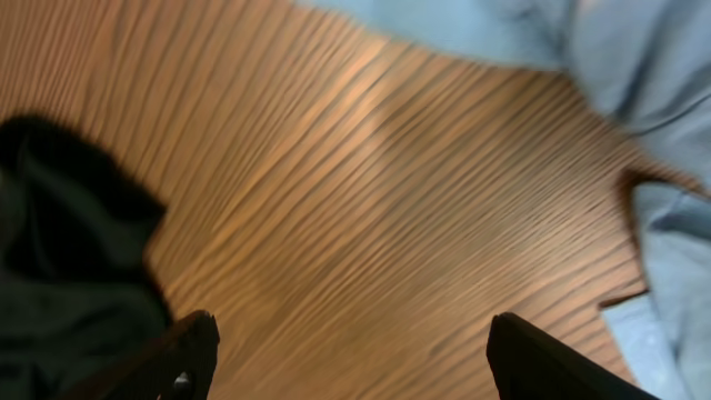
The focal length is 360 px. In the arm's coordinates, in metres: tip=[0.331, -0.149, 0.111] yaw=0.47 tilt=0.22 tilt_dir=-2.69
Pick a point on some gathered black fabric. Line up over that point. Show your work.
Gathered black fabric: pixel (82, 306)
Going straight down, the gripper lands at: (400, 174)
Gap right in the picture ~ -0.245 m
Gap up in the picture ~ -0.125 m
Picture right, in the arm's axes = (cos(yaw), sin(yaw)) = (cos(0.47), sin(0.47)) = (0.892, 0.453)
Picture up, in the arm's axes = (-sin(yaw), cos(yaw)) = (-0.453, 0.892)
Move = gap right * picture right + gap up * picture up = -0.245 * (0.892, 0.453) + (-0.125) * (-0.453, 0.892) = (-0.162, -0.222) m
Target = tip + move = (0.331, -0.149) + (-0.162, -0.222) = (0.169, -0.371) m
Distance to move = sqrt((-0.162)**2 + (-0.222)**2) = 0.275 m
Lined up to begin with (within 0.02 m)? 0.275 >= 0.02, so no
